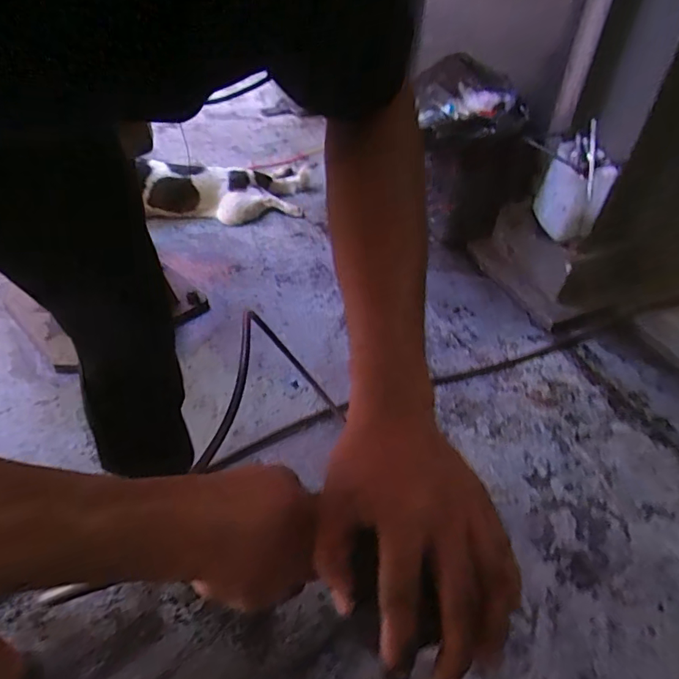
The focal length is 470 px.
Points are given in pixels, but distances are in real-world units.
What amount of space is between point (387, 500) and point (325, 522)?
0.134 feet

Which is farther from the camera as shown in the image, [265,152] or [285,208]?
[265,152]

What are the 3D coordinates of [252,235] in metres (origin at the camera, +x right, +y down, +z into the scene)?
(-0.267, -0.321, 1.452)

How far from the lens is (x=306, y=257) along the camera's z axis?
137.0 centimetres

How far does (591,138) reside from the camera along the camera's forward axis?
100.7 centimetres

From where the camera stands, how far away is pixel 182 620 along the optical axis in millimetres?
703

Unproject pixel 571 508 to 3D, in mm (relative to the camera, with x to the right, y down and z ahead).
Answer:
(423, 307, 859)

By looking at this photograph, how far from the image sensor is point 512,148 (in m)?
1.185

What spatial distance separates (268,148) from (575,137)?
124.4 cm

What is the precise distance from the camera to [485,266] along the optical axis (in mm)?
1316

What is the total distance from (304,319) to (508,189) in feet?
2.095

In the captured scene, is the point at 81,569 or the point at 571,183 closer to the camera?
the point at 81,569

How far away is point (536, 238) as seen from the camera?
1.207m

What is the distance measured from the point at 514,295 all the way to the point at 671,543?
652 mm

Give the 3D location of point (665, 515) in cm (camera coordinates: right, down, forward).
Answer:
(58.0, 31.4, 83.8)

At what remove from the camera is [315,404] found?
992 millimetres

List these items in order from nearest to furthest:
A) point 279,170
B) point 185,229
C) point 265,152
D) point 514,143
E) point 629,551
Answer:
point 629,551
point 514,143
point 185,229
point 279,170
point 265,152

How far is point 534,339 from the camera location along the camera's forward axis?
3.656 feet

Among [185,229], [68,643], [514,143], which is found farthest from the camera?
[185,229]

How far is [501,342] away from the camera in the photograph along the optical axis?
3.774ft

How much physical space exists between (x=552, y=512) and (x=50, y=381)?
3.477ft

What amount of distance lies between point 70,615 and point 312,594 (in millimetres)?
364

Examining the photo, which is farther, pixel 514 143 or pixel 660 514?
pixel 514 143
